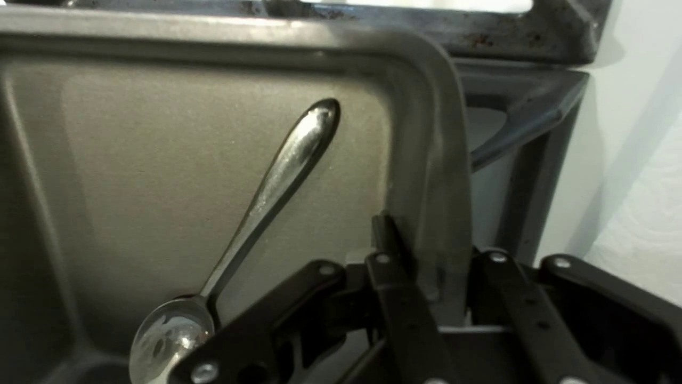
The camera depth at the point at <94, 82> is 6.6 in.
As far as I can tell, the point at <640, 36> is 6.3 in from the camera.
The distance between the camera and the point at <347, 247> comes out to 7.4 in.
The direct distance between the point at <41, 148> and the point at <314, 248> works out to 5.4 in.
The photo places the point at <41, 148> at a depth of 7.3 in.
